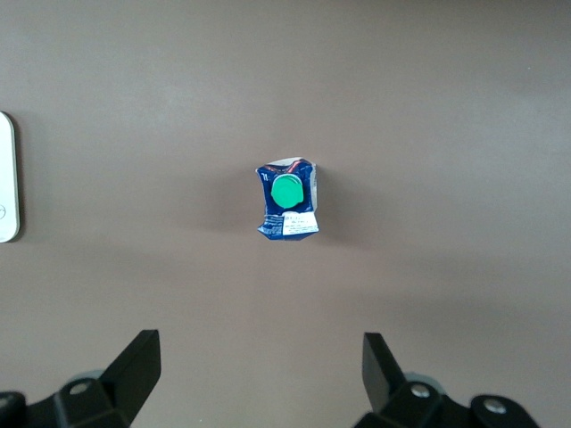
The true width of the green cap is 3.1 cm.
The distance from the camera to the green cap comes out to 34.4 cm.
